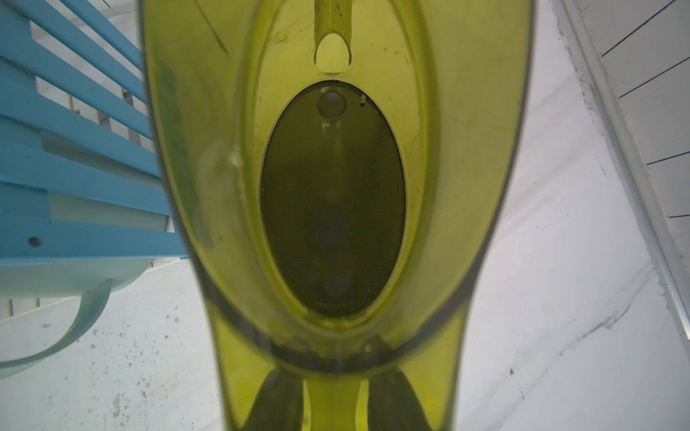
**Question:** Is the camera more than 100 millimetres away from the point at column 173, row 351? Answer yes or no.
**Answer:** yes

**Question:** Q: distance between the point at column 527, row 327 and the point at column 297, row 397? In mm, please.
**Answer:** It's about 267 millimetres.

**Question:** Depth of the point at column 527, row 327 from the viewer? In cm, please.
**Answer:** It's about 22.8 centimetres away.

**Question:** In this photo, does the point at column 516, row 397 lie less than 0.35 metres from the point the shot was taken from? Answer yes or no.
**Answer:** yes

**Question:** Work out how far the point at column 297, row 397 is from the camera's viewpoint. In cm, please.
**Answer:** Close to 5.0 centimetres.

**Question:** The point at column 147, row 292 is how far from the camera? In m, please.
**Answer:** It's roughly 0.257 metres from the lens.

